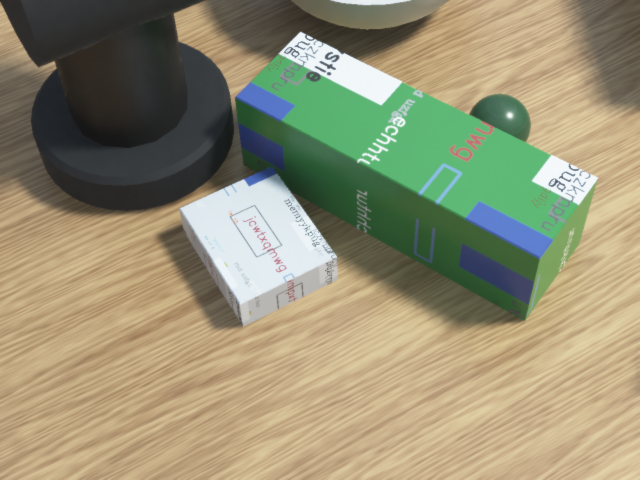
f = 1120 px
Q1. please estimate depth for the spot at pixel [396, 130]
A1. 27.2 inches

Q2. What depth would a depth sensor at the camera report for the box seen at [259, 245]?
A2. 27.4 inches

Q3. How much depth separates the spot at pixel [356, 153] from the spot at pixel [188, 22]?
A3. 6.6 inches

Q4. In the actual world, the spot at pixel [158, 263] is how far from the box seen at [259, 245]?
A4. 2.9 inches

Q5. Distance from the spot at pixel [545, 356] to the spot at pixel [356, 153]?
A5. 6.6 inches

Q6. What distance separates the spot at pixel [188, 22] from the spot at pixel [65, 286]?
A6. 9.7 inches

